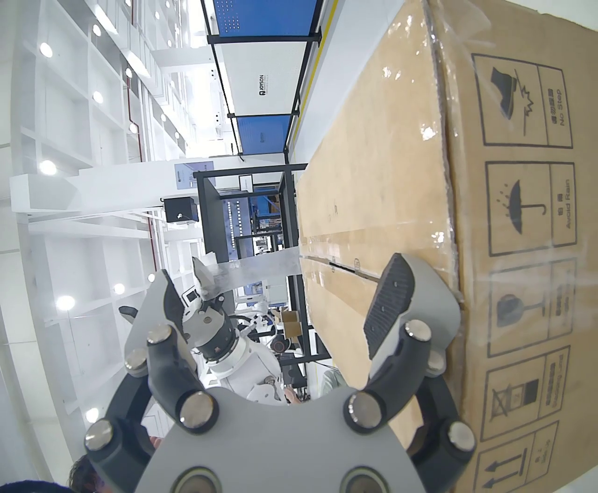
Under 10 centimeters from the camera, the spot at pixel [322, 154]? no
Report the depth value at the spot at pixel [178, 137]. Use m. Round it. around 5.10 meters
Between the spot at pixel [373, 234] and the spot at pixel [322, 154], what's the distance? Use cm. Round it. around 11 centimeters
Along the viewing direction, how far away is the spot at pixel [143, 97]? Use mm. around 4219 millimeters
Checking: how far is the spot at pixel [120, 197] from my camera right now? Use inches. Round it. around 135 inches
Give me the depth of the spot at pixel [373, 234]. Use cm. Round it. around 13 centimeters
